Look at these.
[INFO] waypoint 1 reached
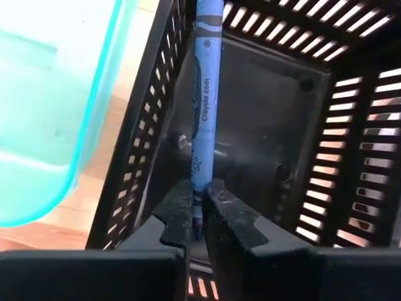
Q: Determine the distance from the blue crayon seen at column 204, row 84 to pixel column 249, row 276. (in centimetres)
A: about 5.7 cm
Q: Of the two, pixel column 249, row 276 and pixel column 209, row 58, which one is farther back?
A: pixel column 209, row 58
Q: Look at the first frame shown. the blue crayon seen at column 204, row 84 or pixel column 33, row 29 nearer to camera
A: the blue crayon seen at column 204, row 84
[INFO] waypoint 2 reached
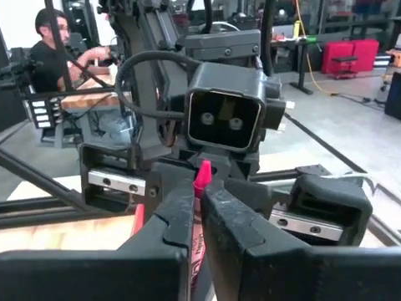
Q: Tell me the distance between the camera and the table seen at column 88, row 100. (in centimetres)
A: about 143.0 cm
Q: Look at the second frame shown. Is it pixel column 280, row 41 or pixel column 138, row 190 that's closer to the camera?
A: pixel column 138, row 190
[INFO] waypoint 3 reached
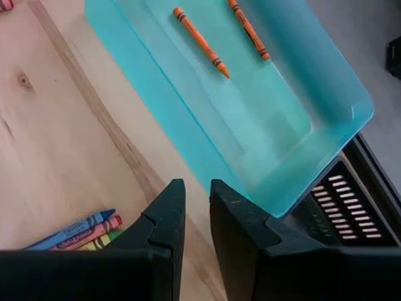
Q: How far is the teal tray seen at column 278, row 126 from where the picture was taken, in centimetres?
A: about 31.3 cm
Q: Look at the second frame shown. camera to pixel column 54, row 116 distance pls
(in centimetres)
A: about 154.3 cm
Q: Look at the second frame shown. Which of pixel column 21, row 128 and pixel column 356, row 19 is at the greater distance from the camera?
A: pixel column 356, row 19
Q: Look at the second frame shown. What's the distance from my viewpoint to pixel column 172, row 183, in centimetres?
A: about 15.9 cm
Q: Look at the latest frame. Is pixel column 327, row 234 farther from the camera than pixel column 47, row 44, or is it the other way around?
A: pixel column 327, row 234
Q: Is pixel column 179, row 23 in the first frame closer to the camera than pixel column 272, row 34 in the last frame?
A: yes
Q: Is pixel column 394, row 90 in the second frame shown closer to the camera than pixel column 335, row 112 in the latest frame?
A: no
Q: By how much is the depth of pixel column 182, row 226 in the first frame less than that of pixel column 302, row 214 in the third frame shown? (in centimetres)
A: 23.3 cm
